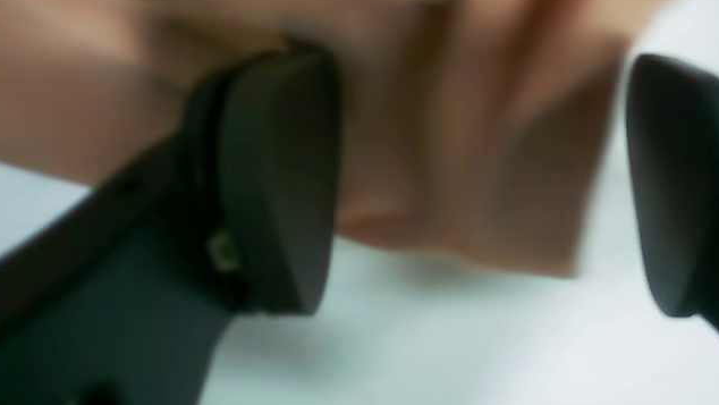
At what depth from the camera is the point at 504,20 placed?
10.4 cm

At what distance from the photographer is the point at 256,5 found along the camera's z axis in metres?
0.111

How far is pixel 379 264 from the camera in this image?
0.151m

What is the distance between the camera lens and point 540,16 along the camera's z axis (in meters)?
0.103

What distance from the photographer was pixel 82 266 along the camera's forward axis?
0.071 m
